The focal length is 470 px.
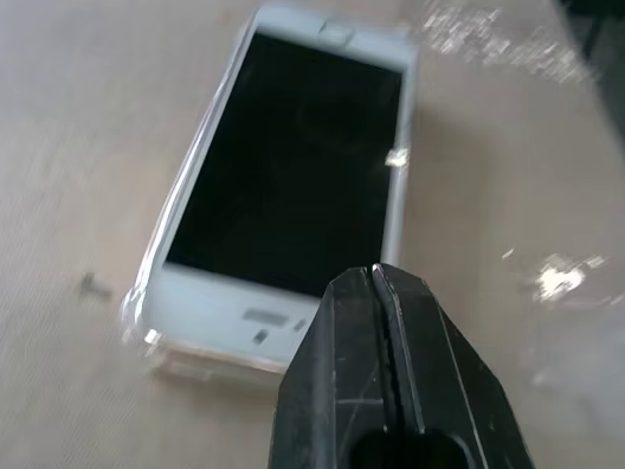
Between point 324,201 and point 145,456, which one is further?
point 324,201

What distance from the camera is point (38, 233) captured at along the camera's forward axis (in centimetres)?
11.5

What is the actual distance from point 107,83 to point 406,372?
0.439 ft

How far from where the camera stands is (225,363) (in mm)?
101

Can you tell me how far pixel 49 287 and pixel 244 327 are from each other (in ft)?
0.153

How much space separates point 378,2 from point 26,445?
208 millimetres

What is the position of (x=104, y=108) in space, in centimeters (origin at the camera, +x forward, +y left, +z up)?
(14.3, 6.2, 3.8)

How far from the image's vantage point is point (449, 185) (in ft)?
0.508

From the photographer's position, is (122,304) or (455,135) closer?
(122,304)

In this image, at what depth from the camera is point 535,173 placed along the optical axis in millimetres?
169

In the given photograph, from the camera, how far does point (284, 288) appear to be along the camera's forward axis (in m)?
0.111

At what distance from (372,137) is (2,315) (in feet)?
0.345

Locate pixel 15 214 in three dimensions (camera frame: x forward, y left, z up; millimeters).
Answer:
(117, 73, 5)

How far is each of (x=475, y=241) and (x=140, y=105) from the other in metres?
0.111

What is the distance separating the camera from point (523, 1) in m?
0.244

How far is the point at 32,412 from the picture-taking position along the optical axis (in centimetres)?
9.3

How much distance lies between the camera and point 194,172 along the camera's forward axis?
12.3cm

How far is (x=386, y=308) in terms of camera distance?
73 millimetres

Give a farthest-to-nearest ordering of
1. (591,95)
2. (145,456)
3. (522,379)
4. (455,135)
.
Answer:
(591,95) > (455,135) > (522,379) > (145,456)

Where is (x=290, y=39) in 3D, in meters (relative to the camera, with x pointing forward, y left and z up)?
(0.156, 0.007, 0.064)

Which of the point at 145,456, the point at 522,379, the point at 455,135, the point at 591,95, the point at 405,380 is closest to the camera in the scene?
the point at 405,380

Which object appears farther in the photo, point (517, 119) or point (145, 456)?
point (517, 119)

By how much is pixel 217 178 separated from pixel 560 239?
113 millimetres
